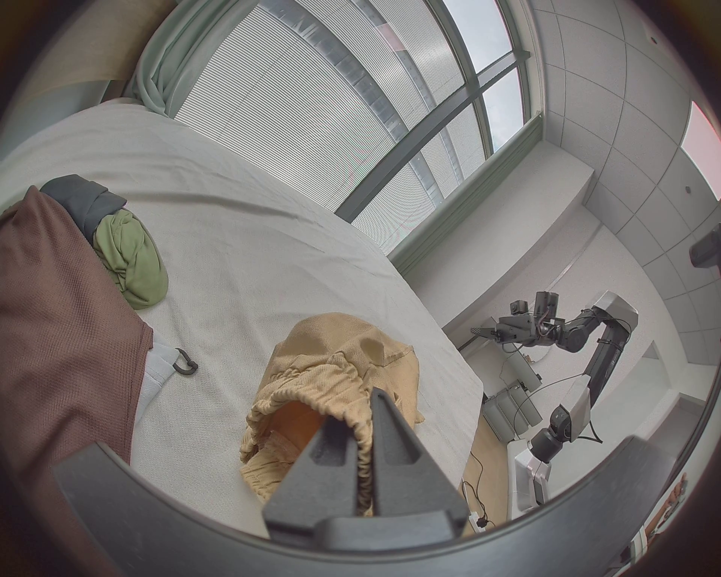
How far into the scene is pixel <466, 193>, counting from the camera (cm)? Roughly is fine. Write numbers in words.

One hundred seventy-two centimetres.

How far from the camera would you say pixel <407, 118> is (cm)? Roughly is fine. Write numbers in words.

One hundred thirteen centimetres.

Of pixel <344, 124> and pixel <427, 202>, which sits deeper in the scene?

Pixel <427, 202>.

